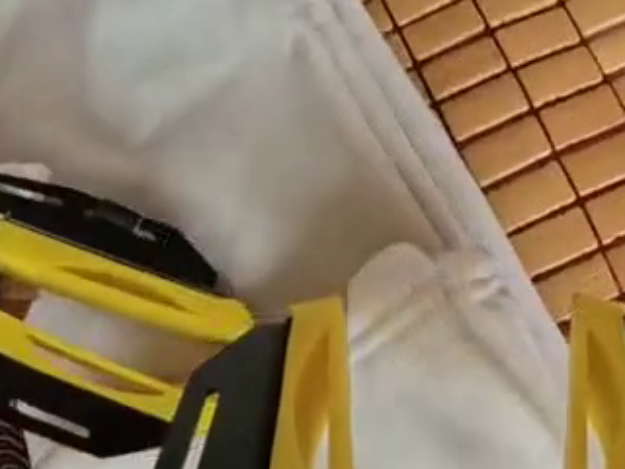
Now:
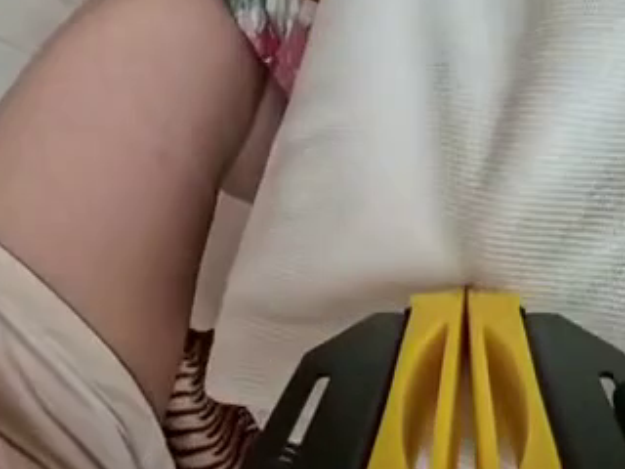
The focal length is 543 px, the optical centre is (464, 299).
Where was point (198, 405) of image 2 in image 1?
out of view
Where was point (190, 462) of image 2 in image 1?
out of view
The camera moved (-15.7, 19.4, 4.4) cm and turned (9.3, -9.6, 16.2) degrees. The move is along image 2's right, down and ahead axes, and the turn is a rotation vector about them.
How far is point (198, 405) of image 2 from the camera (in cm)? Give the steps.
Same point in image 1: out of view, so can't triangulate
Depth ≈ 34.1 cm
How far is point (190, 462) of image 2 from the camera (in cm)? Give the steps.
Same point in image 1: out of view, so can't triangulate
Depth ≈ 32.6 cm
